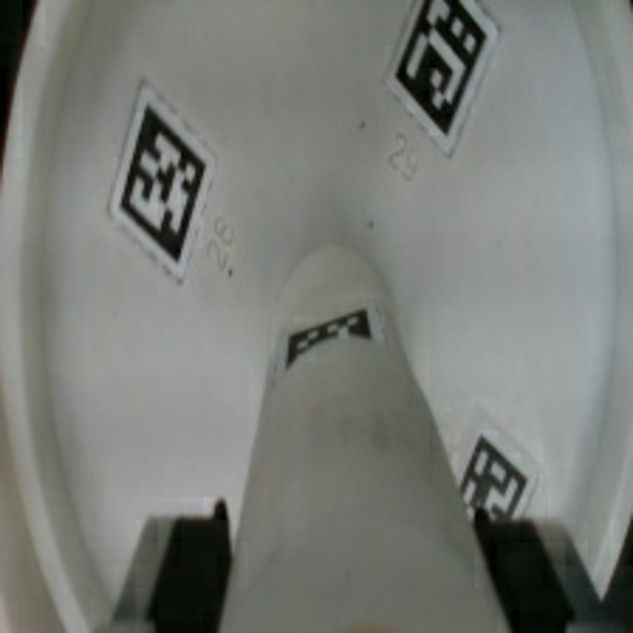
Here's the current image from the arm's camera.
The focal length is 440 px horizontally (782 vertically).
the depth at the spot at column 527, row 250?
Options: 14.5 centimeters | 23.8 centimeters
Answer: 14.5 centimeters
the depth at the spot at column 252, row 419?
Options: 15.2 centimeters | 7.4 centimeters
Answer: 15.2 centimeters
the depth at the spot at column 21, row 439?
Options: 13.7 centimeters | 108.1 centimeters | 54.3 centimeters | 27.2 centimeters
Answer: 13.7 centimeters
